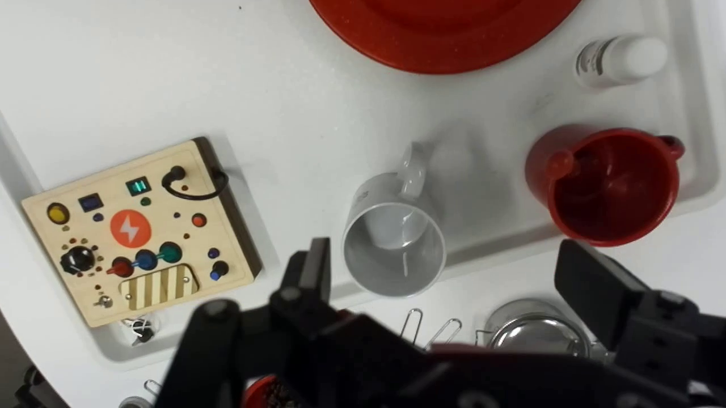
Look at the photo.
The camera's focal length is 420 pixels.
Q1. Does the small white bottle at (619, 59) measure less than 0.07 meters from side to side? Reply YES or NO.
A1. YES

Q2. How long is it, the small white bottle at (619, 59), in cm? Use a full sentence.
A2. From one end to the other, the small white bottle at (619, 59) is roughly 7.4 centimeters.

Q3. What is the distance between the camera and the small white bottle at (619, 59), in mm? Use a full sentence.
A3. In this image, the depth of the small white bottle at (619, 59) is roughly 297 millimeters.

